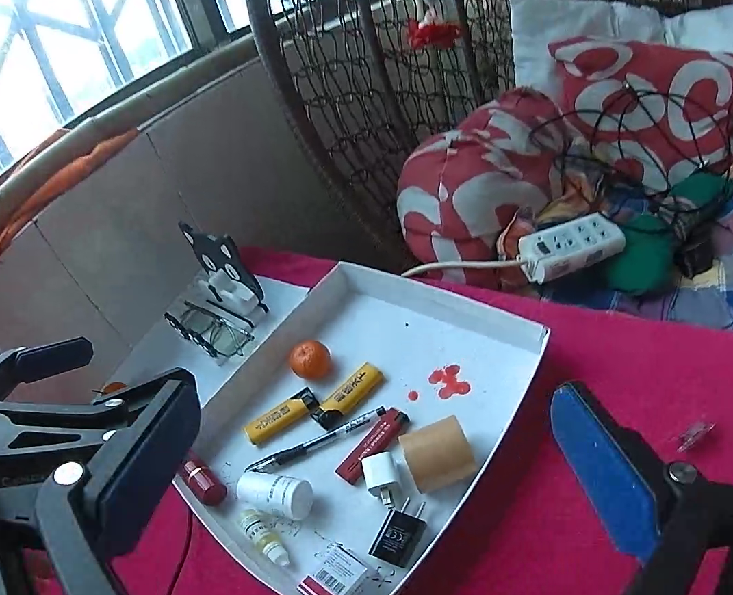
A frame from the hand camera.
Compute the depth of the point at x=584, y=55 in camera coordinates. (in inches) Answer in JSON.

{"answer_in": 22.5}

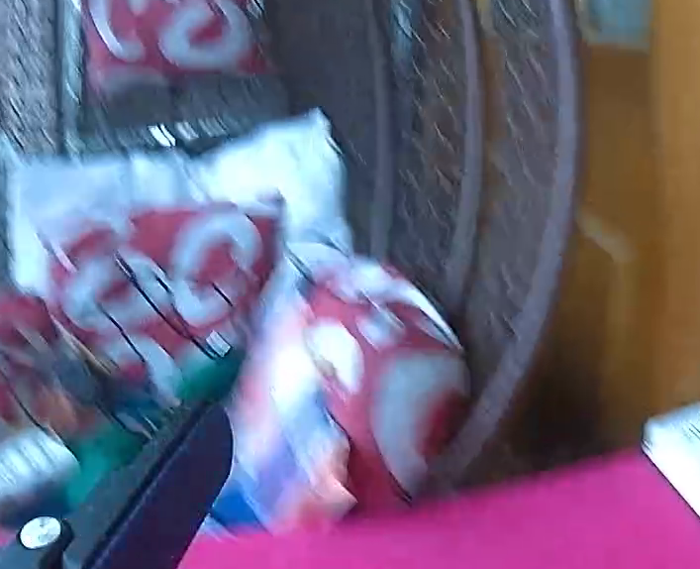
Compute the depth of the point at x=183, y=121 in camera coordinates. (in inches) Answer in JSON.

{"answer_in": 40.7}

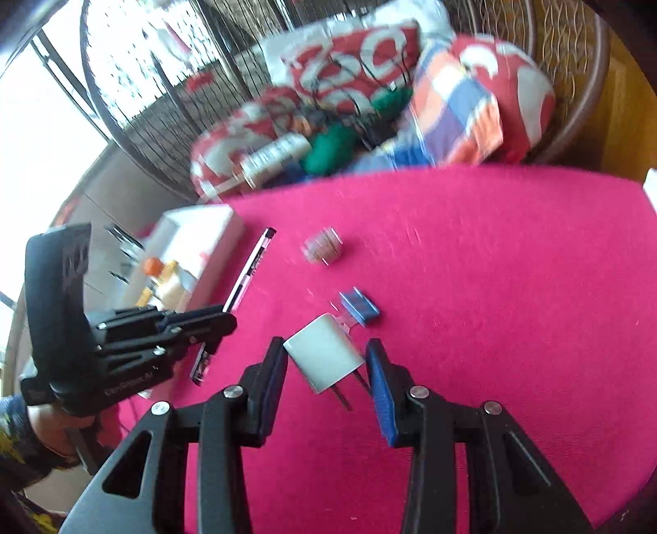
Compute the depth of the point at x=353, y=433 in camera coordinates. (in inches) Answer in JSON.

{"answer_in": 7.2}

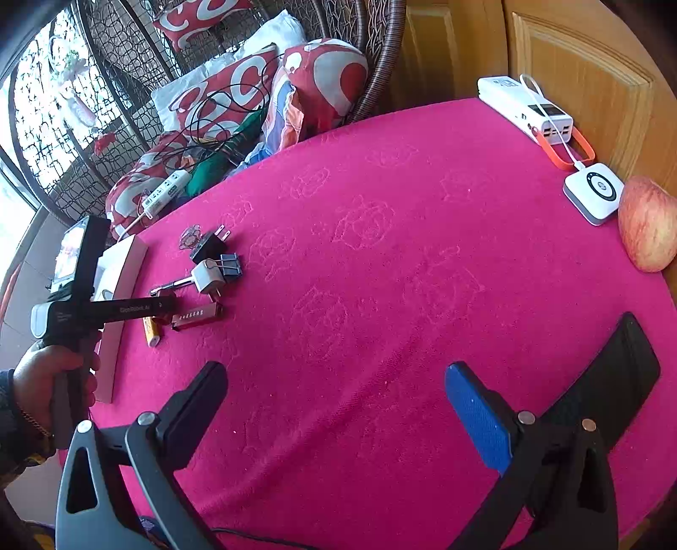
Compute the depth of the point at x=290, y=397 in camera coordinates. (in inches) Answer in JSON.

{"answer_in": 7.8}

